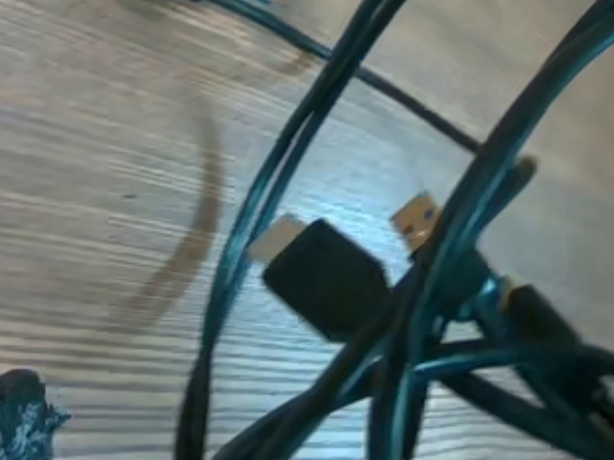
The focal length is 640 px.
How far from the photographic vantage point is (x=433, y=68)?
33.1cm

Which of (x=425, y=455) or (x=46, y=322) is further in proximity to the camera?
(x=425, y=455)

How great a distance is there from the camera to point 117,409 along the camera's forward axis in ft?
0.887

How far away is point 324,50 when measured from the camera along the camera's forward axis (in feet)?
0.959

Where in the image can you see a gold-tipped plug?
(417, 222)

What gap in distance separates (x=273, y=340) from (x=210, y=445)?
0.053 meters

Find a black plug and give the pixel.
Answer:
(318,281)

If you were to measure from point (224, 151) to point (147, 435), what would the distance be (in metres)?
0.123

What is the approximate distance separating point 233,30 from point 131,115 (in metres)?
0.056

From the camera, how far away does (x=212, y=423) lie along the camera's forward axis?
0.970ft

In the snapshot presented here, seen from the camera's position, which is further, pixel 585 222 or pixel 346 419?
pixel 585 222

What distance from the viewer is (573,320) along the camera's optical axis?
0.445 m

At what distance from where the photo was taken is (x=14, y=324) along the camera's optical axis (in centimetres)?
24.2

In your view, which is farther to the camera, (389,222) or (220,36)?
(389,222)

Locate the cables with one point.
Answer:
(409, 328)

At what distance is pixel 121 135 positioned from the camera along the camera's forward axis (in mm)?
250

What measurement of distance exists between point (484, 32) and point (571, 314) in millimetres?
214

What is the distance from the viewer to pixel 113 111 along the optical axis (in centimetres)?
24.7

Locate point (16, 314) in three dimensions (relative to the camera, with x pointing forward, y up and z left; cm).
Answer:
(24.2, -3.0, 10.4)

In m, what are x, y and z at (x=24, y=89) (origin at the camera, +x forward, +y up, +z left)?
(0.229, 0.049, 0.098)
